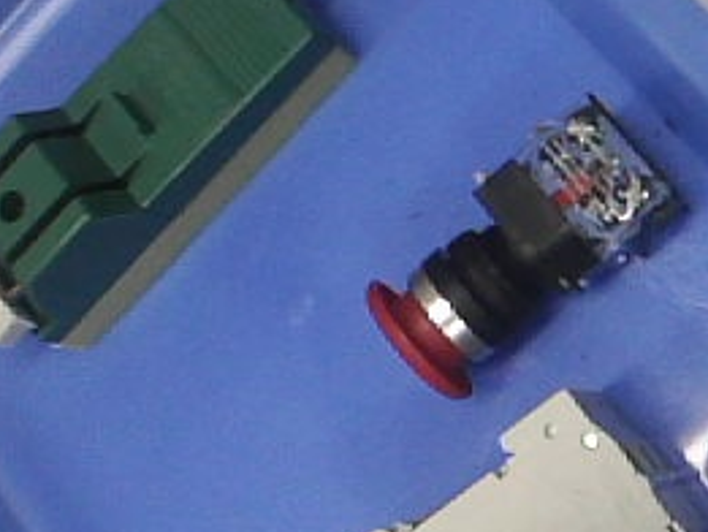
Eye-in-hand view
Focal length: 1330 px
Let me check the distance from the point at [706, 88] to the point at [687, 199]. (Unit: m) Somewhere around 0.03 m.
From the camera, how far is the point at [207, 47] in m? It's 0.36 m away.
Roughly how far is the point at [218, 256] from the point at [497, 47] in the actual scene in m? My estimate is 0.10 m.
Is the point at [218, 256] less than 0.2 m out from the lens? No
